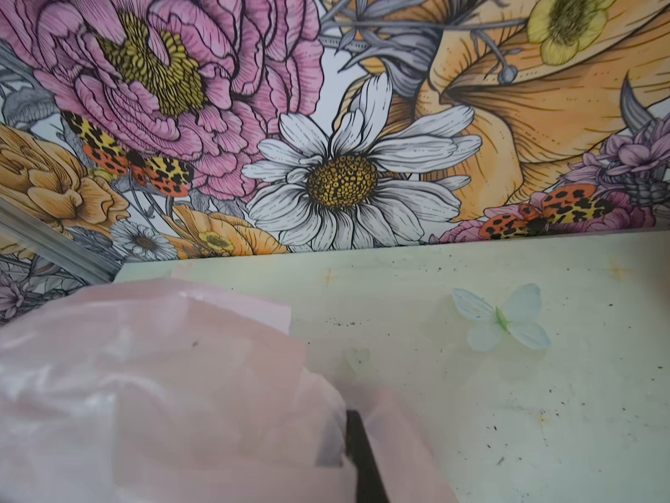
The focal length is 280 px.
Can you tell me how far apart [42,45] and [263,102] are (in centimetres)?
22.6

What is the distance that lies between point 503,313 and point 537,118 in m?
0.208

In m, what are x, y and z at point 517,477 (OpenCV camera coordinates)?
(0.179, 0.205, 0.257)

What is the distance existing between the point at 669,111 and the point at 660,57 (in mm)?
60

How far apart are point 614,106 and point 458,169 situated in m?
0.141

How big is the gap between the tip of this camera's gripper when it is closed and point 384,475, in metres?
0.231

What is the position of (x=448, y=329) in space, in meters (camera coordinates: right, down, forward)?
(0.147, 0.096, 0.355)

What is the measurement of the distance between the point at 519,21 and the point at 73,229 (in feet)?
2.521

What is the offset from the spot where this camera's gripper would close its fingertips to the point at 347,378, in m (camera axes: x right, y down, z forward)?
(0.015, 0.102, 0.271)

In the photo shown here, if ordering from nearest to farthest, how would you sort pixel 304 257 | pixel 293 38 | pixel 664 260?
1. pixel 293 38
2. pixel 664 260
3. pixel 304 257

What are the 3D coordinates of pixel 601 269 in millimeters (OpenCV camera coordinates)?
(330, 21, 336)

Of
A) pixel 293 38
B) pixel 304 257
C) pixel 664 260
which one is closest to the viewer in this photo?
pixel 293 38

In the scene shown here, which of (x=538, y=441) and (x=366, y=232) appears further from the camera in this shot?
(x=366, y=232)

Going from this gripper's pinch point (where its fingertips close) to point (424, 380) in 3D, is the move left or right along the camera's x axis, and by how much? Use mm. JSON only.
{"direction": "right", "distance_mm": 107}

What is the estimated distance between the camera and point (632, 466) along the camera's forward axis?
0.237 meters

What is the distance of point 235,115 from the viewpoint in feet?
1.092

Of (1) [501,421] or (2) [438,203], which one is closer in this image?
(1) [501,421]

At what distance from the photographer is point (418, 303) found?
1.270ft

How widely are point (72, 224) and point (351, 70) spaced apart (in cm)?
61.3

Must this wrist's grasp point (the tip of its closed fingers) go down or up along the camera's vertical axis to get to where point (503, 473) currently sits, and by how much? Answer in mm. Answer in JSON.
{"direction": "down", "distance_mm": 150}

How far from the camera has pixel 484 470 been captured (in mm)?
268

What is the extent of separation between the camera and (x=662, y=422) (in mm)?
246

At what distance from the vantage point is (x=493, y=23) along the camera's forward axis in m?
0.232

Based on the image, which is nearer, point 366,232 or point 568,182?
point 568,182

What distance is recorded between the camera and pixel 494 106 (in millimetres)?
279

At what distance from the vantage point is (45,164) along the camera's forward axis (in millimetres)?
446

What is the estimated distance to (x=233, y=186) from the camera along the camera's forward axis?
42.0 centimetres
